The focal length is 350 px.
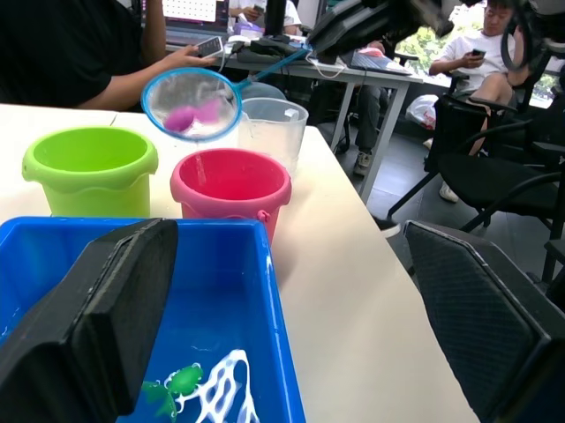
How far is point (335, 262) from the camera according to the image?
0.370 m

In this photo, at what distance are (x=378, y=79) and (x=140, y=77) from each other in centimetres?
73.3

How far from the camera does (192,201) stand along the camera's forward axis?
0.277 m

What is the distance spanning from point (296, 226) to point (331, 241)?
0.150 feet

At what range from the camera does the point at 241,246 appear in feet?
0.892

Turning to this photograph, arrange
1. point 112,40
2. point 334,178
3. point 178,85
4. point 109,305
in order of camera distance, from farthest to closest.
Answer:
point 112,40
point 334,178
point 178,85
point 109,305

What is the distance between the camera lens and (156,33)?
97.8 cm

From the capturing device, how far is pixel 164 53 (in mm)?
1022

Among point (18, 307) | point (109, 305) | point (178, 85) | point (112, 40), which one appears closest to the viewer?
point (109, 305)

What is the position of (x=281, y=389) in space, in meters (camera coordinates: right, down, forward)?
(-0.001, 0.087, 0.166)

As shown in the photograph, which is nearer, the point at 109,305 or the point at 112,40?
the point at 109,305

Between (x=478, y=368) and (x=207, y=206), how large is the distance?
0.230 meters

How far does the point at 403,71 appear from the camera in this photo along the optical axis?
1.146 m

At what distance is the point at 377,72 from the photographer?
112.2cm

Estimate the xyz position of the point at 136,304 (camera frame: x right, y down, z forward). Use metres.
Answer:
(-0.028, 0.018, 0.065)

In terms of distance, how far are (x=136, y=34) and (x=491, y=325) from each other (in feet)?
3.802

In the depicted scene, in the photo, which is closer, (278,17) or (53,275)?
(53,275)

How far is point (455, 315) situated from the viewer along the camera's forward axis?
0.074 metres

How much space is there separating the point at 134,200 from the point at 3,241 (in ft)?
0.363

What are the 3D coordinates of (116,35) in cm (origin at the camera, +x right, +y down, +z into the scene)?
(-45.3, -47.9, 93.9)

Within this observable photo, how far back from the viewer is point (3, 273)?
219 millimetres

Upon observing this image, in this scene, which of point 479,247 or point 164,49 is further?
point 164,49

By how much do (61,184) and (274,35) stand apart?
112.0cm
